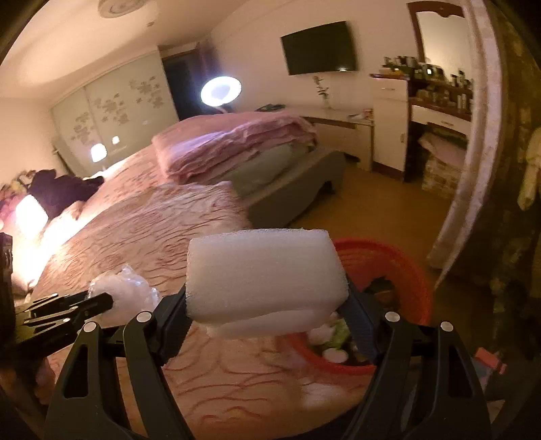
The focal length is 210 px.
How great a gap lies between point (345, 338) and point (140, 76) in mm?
4197

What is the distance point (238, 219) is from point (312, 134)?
1073mm

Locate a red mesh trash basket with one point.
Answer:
[402,270]

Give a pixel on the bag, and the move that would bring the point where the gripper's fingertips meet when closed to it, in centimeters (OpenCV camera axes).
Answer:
[124, 292], offset (-15.1, 3.6, 4.2)

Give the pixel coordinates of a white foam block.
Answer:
(265,274)

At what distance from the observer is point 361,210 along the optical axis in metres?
1.191

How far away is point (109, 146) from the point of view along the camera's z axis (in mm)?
2699

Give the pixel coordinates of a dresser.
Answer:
(422, 118)

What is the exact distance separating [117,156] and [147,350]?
4080mm

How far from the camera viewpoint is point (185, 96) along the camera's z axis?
3143mm

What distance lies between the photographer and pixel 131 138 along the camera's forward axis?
290.8cm

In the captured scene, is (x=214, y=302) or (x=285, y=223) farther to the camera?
(x=285, y=223)

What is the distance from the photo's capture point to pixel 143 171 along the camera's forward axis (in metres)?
1.208

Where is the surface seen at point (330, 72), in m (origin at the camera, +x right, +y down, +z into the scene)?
(0.631, -1.529, 1.640)

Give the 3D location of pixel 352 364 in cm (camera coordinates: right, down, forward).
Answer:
(12.3, 20.5, 23.3)

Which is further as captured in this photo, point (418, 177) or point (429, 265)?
point (418, 177)

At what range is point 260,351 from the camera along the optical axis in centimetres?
16.6

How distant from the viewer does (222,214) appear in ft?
1.149

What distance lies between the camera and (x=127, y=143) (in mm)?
2900

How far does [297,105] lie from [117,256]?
259.8 centimetres
